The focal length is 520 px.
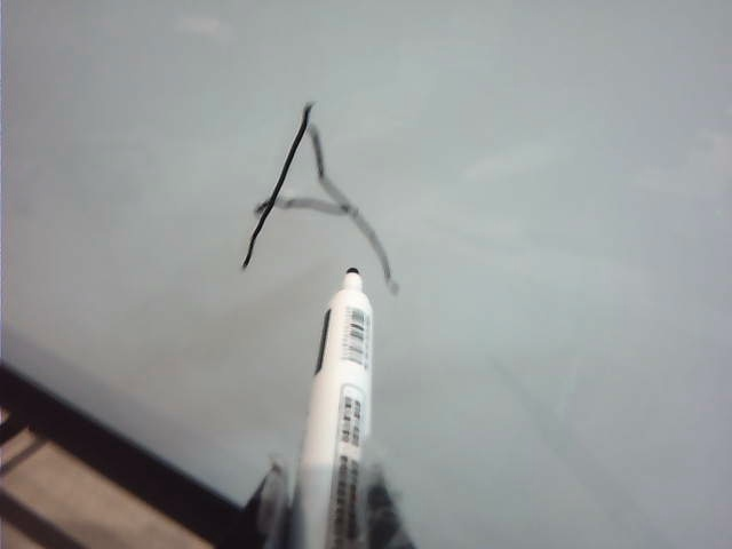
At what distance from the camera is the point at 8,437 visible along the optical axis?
1.633ft

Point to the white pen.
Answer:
(341, 413)

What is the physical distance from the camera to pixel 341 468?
96 millimetres
